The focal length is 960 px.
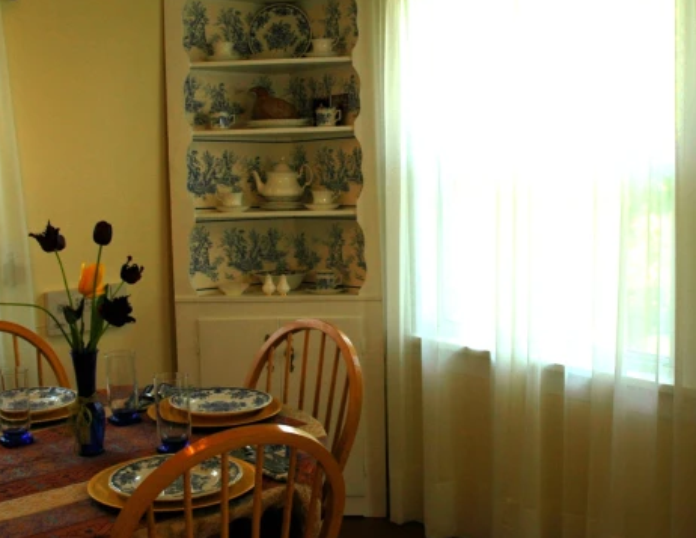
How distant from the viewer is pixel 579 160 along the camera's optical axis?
302 centimetres

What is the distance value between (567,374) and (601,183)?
0.62 meters

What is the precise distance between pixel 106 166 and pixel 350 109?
3.18ft

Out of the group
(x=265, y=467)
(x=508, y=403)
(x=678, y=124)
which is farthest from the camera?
(x=508, y=403)

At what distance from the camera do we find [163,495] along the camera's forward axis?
185cm

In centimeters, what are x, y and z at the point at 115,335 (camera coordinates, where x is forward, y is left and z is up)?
(362, 89, -25)

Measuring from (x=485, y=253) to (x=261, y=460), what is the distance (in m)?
1.76

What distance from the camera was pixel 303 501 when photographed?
6.48 feet

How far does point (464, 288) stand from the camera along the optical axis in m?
3.40

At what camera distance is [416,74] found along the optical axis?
3424 mm

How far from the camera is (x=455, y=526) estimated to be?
357 cm

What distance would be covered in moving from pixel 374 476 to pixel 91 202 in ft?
4.88

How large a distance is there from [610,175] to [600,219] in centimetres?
13

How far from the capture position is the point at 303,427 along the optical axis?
2.34 meters

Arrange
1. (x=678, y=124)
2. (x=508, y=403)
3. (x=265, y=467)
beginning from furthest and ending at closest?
1. (x=508, y=403)
2. (x=678, y=124)
3. (x=265, y=467)

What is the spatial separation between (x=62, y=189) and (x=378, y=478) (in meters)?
1.60

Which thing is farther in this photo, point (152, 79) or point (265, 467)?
point (152, 79)

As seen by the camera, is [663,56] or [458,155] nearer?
[663,56]

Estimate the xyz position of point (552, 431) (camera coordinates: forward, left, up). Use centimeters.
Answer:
(324, -67, -54)

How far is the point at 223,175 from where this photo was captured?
3.88m

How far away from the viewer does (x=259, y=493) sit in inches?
69.2

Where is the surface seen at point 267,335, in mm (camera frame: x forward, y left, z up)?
(3610, 304, -250)

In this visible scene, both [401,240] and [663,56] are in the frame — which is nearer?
[663,56]
